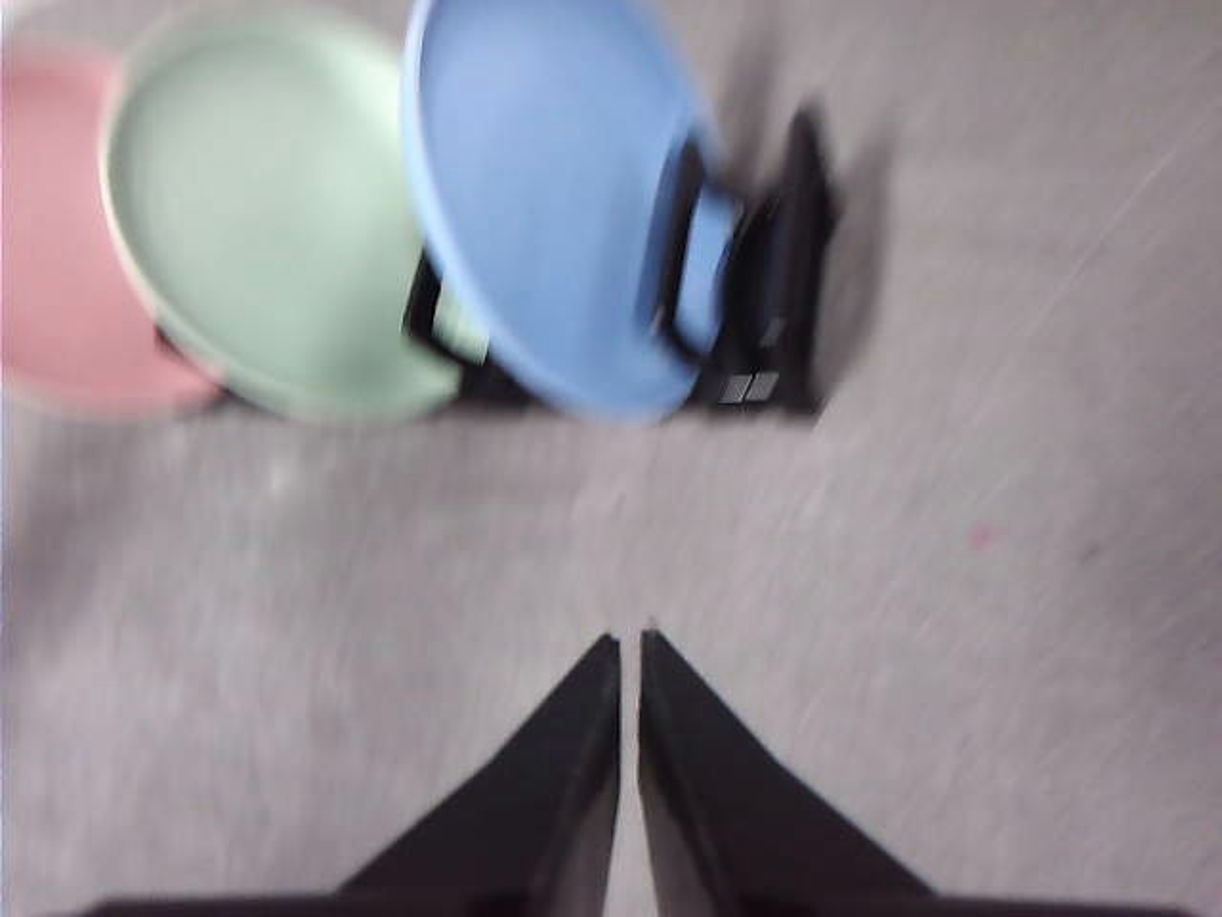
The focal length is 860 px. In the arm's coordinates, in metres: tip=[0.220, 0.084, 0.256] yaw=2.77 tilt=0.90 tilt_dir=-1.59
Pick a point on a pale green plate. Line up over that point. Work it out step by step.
Pale green plate: at (252, 163)
Where the gripper would land: (881, 801)
Error right in the image ≈ -0.237 m
Error up in the image ≈ 0.277 m
Image right, in the arm's axes = (cos(yaw), sin(yaw)) = (cos(2.77), sin(2.77)) = (-0.932, 0.363)
Image up, in the arm's axes = (-sin(yaw), cos(yaw)) = (-0.363, -0.932)
Move = error right · image right + error up · image up = -0.237 · (-0.932, 0.363) + 0.277 · (-0.363, -0.932) = (0.120, -0.344) m
New position = tip + move = (0.220, 0.084) + (0.120, -0.344) = (0.340, -0.260) m
Distance to move = √(0.120² + (-0.344)²) = 0.364 m
Lined up to begin with (within 0.02 m)? 0.364 ≥ 0.02, so no
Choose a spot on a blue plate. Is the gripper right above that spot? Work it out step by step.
Blue plate: at (554, 109)
Where the gripper would land: (881, 801)
Error right in the image ≈ -0.082 m
Error up in the image ≈ 0.259 m
Image right, in the arm's axes = (cos(yaw), sin(yaw)) = (cos(2.77), sin(2.77)) = (-0.932, 0.363)
Image up, in the arm's axes = (-sin(yaw), cos(yaw)) = (-0.363, -0.932)
Move = error right · image right + error up · image up = -0.082 · (-0.932, 0.363) + 0.259 · (-0.363, -0.932) = (-0.018, -0.271) m
New position = tip + move = (0.220, 0.084) + (-0.018, -0.271) = (0.202, -0.187) m
Distance to move = √((-0.018)² + (-0.271)²) = 0.272 m
Lined up (within 0.02 m)? 0.272 ≥ 0.02, so no
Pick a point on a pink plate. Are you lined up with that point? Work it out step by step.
Pink plate: at (86, 352)
Where the gripper would land: (881, 801)
Error right in the image ≈ -0.369 m
Error up in the image ≈ 0.222 m
Image right, in the arm's axes = (cos(yaw), sin(yaw)) = (cos(2.77), sin(2.77)) = (-0.932, 0.363)
Image up, in the arm's axes = (-sin(yaw), cos(yaw)) = (-0.363, -0.932)
Move = error right · image right + error up · image up = -0.369 · (-0.932, 0.363) + 0.222 · (-0.363, -0.932) = (0.263, -0.341) m
New position = tip + move = (0.220, 0.084) + (0.263, -0.341) = (0.483, -0.257) m
Distance to move = √(0.263² + (-0.341)²) = 0.431 m
Lined up (within 0.02 m)? 0.431 ≥ 0.02, so no
